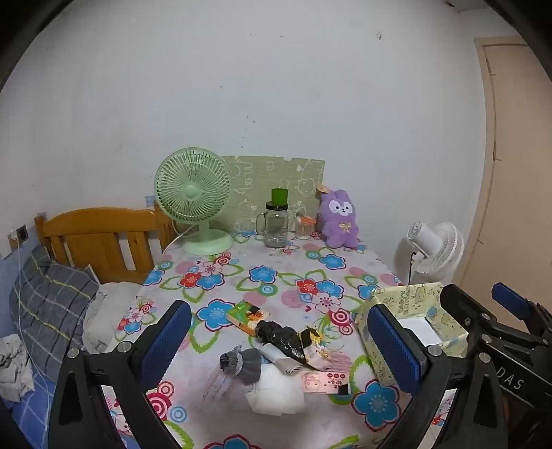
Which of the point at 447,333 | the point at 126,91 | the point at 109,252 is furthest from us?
the point at 109,252

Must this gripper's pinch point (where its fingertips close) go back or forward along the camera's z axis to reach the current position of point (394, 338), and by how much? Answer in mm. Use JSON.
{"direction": "back", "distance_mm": 53}

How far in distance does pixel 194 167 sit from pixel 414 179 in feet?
2.972

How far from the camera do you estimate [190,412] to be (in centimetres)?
21.2

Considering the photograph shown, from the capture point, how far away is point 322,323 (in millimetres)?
407

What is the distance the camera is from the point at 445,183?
32.42 inches

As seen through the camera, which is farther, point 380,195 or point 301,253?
point 380,195

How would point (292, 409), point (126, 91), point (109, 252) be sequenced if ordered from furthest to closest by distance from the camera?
point (109, 252) > point (126, 91) > point (292, 409)

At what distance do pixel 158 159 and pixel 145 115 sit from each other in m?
0.189

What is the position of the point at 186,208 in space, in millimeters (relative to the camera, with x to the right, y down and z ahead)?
(-244, -87, 528)

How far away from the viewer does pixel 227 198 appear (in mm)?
568

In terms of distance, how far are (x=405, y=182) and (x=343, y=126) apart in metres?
0.384

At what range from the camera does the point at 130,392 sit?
4.1 cm

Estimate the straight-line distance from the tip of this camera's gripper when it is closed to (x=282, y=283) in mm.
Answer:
402

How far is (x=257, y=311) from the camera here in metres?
0.400

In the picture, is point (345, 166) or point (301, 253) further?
point (345, 166)

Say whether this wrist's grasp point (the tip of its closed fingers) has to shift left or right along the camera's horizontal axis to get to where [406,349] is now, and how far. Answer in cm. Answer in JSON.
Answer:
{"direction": "right", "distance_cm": 5.3}

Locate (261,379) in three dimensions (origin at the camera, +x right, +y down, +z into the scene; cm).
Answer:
(-2.4, 20.1, 26.3)

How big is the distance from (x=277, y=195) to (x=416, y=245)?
63.2 cm

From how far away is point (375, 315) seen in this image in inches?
3.90

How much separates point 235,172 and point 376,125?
22.92 inches

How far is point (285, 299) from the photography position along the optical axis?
470 mm

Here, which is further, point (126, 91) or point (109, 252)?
point (109, 252)

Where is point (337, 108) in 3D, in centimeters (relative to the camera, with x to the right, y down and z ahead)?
(21.9, -49.1, 65.3)

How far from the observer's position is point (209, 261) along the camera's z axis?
0.603 m

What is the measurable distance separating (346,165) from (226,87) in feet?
1.748

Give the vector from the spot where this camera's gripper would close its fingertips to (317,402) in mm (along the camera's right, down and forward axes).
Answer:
(59, 206, 117)
